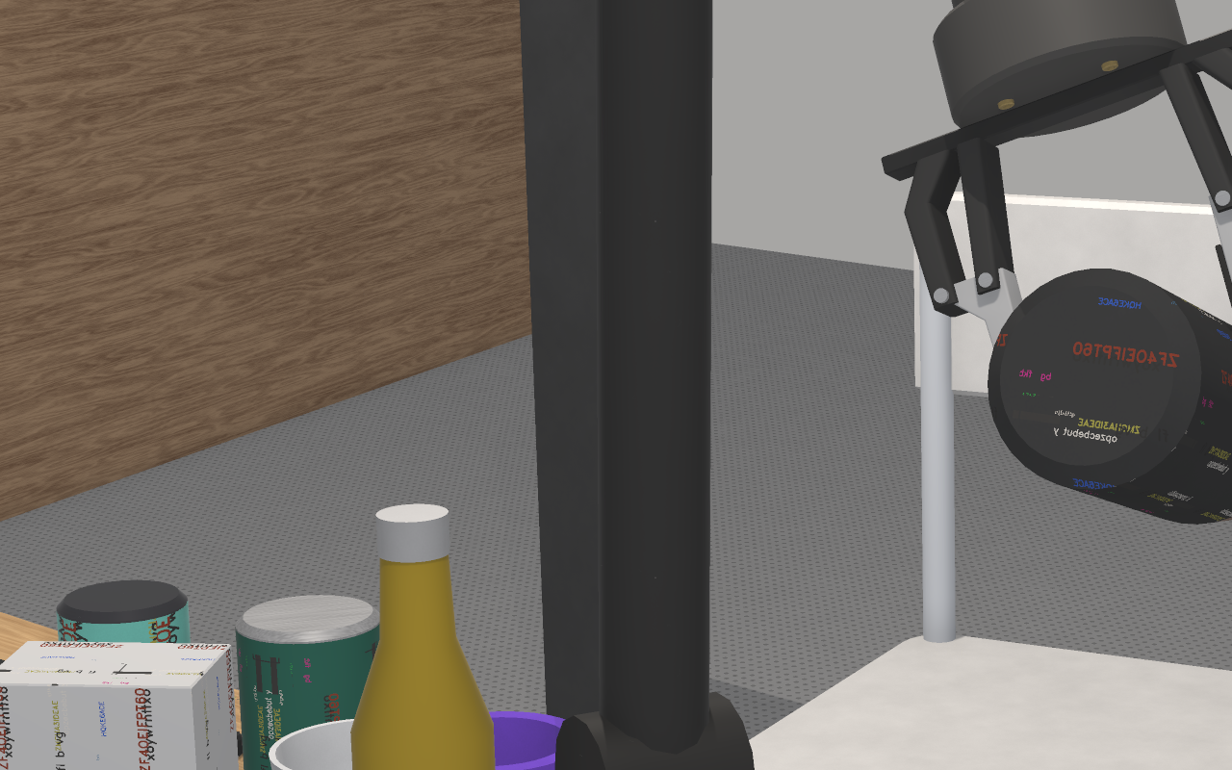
[request] What's the z-distance of the jar at pixel (1118, 395) from the camera? A rough figure will do. Use a full sentence.
[reply] The range from the camera to the jar at pixel (1118, 395) is 0.9m.
[request] What's the z-distance of the spot at (415, 198) from the camera? A rough figure will do. Use a full sentence.
[reply] The range from the camera to the spot at (415, 198) is 6.0m.
[request] What's the z-distance of the spot at (115, 648) from the camera? A rough figure will do. Use a full sentence.
[reply] The range from the camera to the spot at (115, 648) is 1.3m.
[request] What's the z-distance of the spot at (605, 583) from the camera? A rough figure will do. Use a full sentence.
[reply] The range from the camera to the spot at (605, 583) is 1.3m.
[request] What's the z-distance of the spot at (1185, 285) from the camera? A rough figure will do. Use a full sentence.
[reply] The range from the camera to the spot at (1185, 285) is 2.5m.
